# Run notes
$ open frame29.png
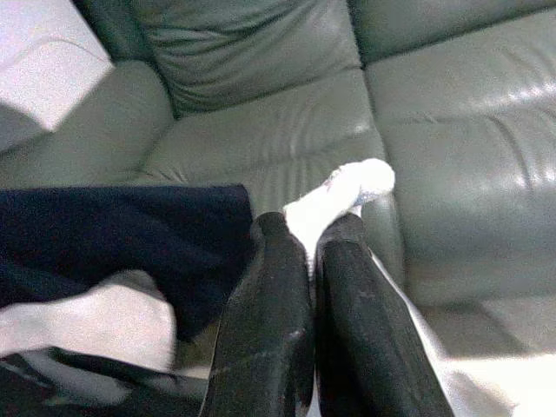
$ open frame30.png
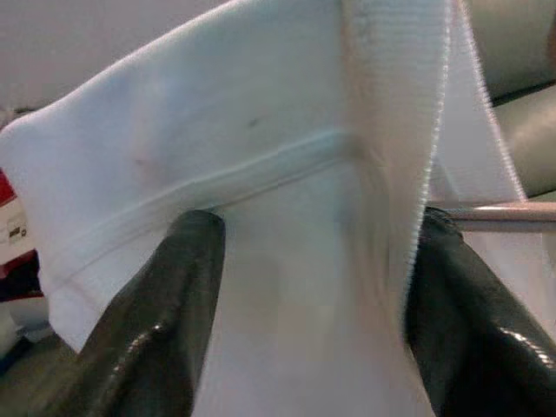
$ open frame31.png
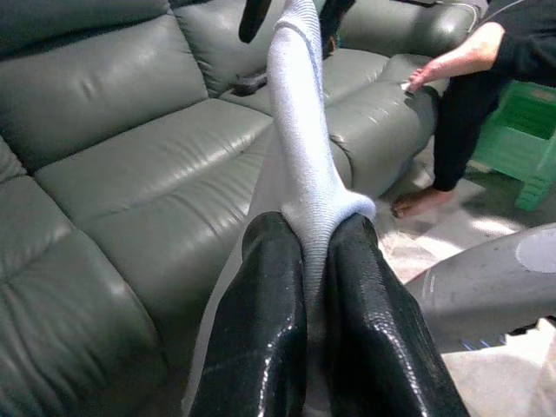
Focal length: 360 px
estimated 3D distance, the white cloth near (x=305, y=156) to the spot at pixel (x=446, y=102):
44.2 in
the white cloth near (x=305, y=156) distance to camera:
3.3 in
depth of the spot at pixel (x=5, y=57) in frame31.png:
31.2 in
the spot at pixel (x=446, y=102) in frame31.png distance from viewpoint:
41.2 in
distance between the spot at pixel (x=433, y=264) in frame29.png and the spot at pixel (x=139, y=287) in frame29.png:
14.9 in
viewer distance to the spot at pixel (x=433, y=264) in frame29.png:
18.9 in
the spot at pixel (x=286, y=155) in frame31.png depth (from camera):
3.4 in
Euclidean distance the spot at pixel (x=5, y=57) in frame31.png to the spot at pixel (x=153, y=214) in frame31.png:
21.2 in
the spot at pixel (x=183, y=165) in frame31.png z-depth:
30.7 in
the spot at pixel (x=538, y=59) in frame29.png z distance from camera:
23.1 in
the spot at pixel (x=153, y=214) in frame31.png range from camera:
25.9 in
